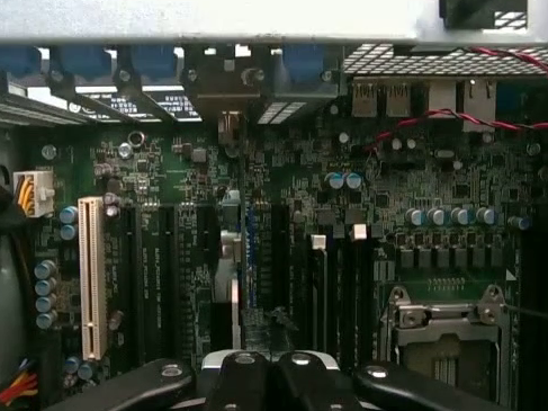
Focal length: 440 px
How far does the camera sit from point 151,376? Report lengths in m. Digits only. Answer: 0.098
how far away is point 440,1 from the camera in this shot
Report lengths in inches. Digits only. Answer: 3.8
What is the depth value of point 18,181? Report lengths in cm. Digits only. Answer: 20.9
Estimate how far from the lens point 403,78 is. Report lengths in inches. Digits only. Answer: 8.5
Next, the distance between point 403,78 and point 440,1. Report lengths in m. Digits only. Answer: 0.124
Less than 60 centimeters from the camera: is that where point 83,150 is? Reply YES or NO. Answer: YES
